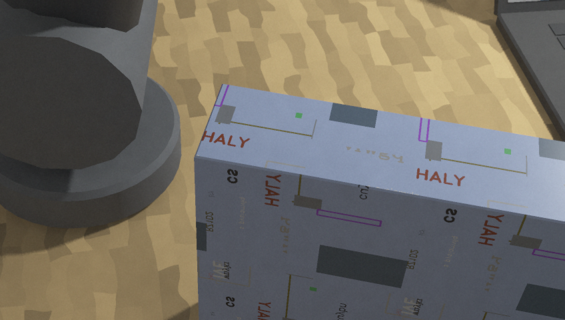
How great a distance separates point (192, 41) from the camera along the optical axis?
70.6 cm

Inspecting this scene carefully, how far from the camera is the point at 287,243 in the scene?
402 mm

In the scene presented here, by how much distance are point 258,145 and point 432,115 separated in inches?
12.17

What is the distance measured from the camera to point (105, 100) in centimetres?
48.9

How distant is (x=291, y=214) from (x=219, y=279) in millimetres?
71

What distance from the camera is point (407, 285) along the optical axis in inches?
16.02

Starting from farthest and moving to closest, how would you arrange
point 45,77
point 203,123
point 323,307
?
point 203,123 > point 45,77 > point 323,307

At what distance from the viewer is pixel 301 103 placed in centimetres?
40.0

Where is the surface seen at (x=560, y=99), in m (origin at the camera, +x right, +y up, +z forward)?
(0.221, 0.048, 0.661)

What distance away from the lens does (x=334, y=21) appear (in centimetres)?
73.7

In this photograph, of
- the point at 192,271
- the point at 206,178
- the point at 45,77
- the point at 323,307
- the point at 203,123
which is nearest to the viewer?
the point at 206,178

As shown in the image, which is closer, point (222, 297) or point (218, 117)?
point (218, 117)

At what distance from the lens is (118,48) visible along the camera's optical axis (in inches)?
18.98

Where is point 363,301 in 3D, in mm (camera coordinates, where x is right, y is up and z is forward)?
(41, -72, 422)

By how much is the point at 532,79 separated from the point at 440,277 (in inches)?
13.28

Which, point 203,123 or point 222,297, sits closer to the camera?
point 222,297

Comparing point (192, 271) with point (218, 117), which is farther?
point (192, 271)

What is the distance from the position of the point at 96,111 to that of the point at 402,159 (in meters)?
0.205

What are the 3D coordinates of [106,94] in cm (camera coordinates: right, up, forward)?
(-10.3, 3.8, 48.6)

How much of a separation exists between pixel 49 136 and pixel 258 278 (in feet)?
0.564

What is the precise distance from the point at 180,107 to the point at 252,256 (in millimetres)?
258

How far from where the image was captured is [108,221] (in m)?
0.556

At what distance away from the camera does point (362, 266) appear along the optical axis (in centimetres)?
40.3
